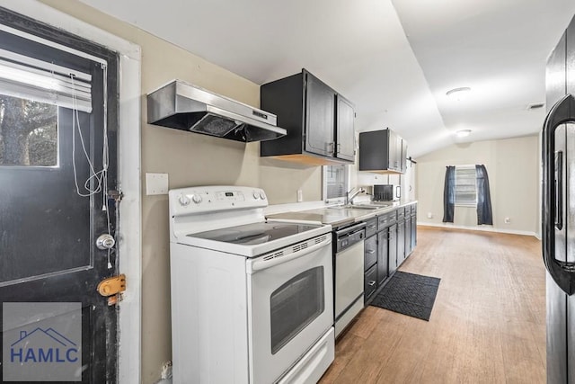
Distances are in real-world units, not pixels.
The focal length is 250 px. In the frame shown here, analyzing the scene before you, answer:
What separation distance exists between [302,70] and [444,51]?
152cm

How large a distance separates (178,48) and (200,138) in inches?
21.5

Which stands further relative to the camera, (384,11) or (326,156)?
(326,156)

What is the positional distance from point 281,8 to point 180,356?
2.08m

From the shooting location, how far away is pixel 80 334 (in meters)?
1.18

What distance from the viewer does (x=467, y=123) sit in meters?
5.14

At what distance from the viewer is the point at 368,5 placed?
5.59 feet

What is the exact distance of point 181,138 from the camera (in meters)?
1.59

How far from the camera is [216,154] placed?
1.82 m

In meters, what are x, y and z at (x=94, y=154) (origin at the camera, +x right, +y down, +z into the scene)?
(-0.91, -0.18, 1.20)

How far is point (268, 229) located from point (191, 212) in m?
0.47

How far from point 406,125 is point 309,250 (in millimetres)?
3976

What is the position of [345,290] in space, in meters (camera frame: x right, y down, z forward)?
(0.46, 0.78, 2.01)

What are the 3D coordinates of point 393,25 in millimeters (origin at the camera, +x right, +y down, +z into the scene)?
(825, -1299, 1988)

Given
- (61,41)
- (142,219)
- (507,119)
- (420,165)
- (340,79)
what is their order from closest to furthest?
(61,41) < (142,219) < (340,79) < (507,119) < (420,165)

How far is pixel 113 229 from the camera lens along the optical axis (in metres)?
1.27

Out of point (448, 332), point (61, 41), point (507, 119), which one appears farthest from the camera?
point (507, 119)

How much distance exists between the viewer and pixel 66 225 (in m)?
1.13

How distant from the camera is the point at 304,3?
1535 millimetres

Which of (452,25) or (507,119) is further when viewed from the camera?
(507,119)

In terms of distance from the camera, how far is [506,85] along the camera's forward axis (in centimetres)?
326

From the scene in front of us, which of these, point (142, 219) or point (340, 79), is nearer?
point (142, 219)

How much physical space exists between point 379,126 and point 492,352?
3.22 m
